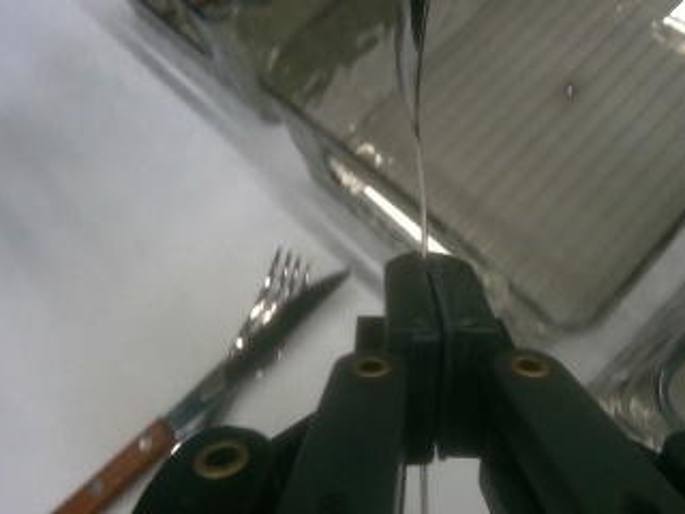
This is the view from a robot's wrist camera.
Is the spot at (444, 103) nearer to the camera than the spot at (570, 335), or the other way round?
(1) the spot at (570, 335)
(2) the spot at (444, 103)
(1)

At what distance from the camera does the spot at (97, 268) appear?
(1) 10 inches
(2) 19 inches
(3) 36 inches
(1)

Compute the depth of the spot at (446, 435) in camera coordinates.
(1) 2 inches
(2) 3 inches
(2)

